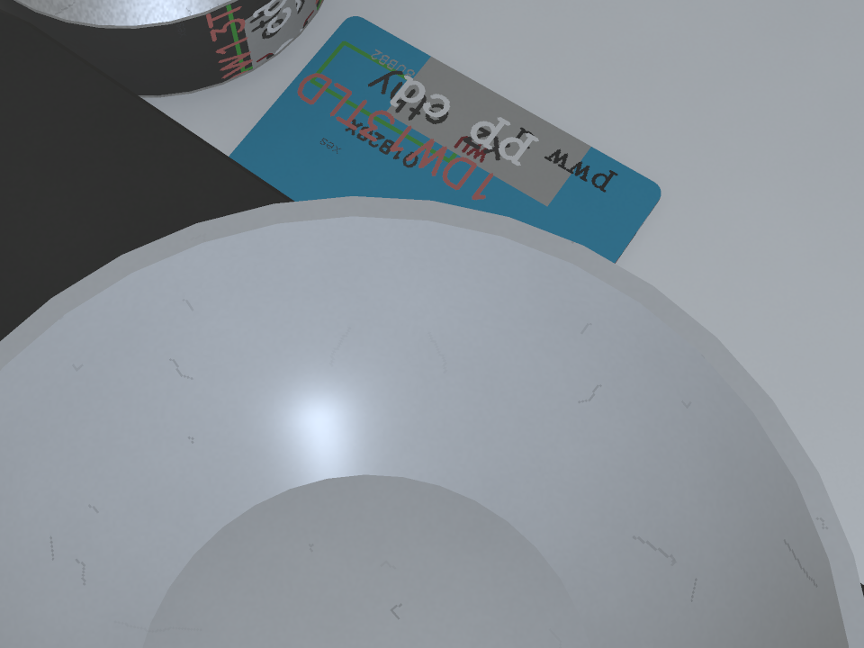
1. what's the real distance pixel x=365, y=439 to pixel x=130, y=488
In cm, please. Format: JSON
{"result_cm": 3.3}
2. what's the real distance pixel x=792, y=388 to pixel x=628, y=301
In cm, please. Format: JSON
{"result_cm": 12.4}
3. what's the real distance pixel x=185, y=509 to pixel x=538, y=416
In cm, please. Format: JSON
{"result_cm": 5.1}
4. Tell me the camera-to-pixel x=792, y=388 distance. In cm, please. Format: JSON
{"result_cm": 28.5}
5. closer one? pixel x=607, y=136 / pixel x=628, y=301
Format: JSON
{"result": "pixel x=628, y=301"}
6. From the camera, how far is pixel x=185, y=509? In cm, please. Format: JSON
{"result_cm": 19.1}
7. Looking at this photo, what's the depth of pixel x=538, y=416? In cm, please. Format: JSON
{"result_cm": 18.9}
